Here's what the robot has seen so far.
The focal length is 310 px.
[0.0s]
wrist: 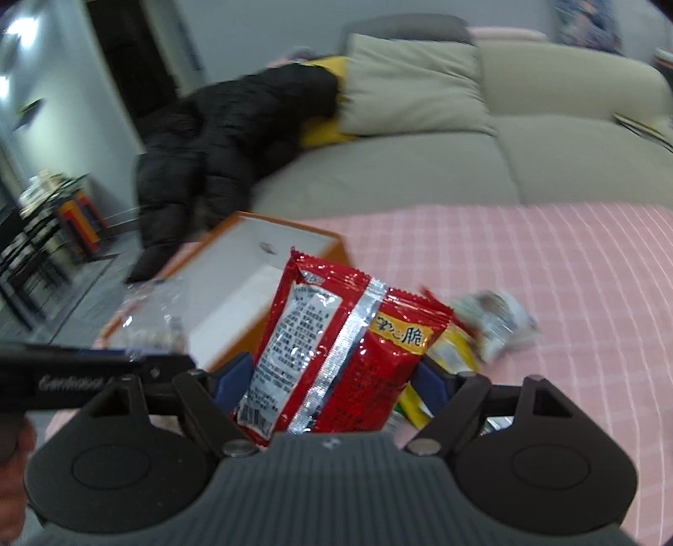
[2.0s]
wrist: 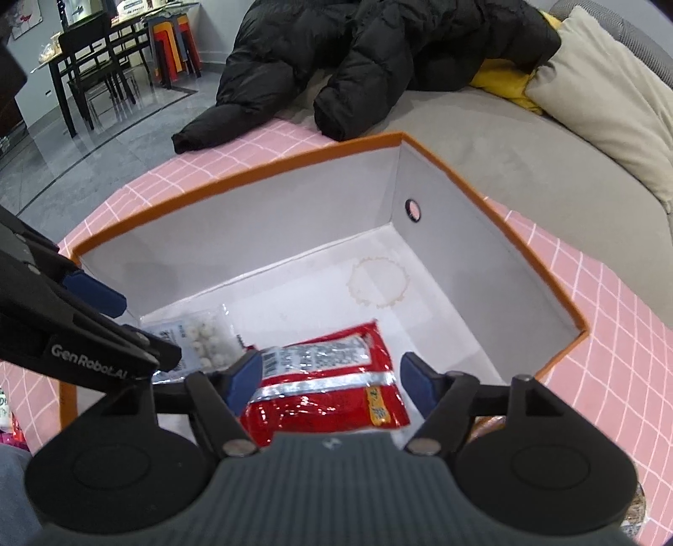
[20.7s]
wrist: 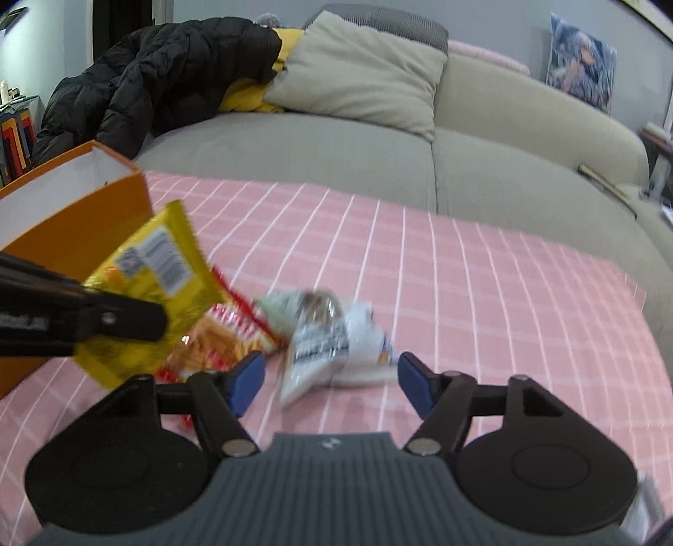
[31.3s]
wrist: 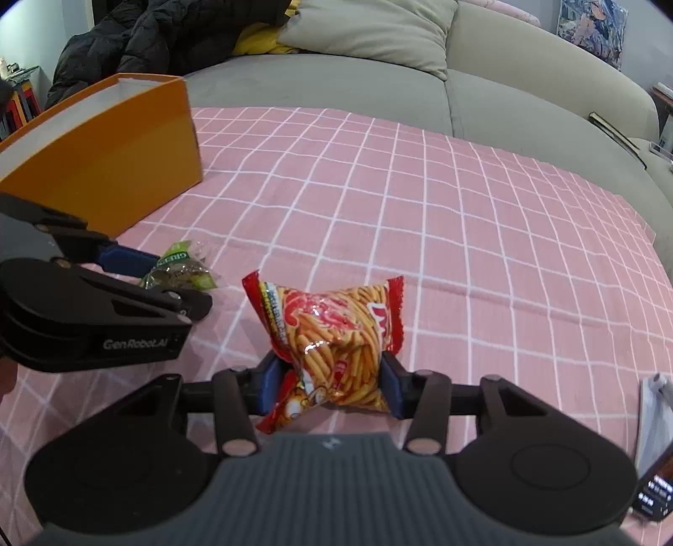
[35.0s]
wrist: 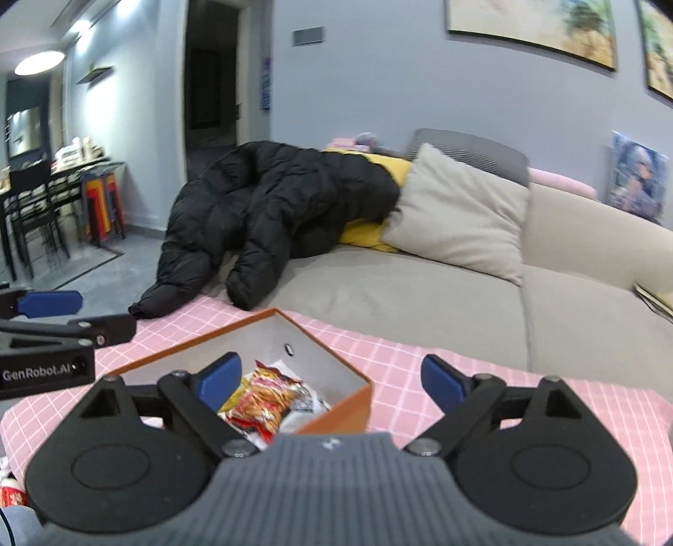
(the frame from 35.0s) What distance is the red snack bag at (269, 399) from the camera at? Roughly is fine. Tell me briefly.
Looks like 14 inches.
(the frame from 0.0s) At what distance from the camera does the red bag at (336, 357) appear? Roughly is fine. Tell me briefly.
Its depth is about 5 inches.
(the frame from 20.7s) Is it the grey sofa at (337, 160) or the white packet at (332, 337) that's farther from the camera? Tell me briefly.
I think the grey sofa.
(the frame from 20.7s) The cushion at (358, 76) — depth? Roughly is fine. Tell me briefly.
About 27 inches from the camera.
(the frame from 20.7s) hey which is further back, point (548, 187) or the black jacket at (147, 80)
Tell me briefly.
point (548, 187)
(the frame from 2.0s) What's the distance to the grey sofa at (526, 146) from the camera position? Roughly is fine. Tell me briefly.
Somewhere near 17 inches.
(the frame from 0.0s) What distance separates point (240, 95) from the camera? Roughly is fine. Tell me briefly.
Point (240, 95) sits about 30 inches away.
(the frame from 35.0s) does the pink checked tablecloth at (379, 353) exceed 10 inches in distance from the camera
yes
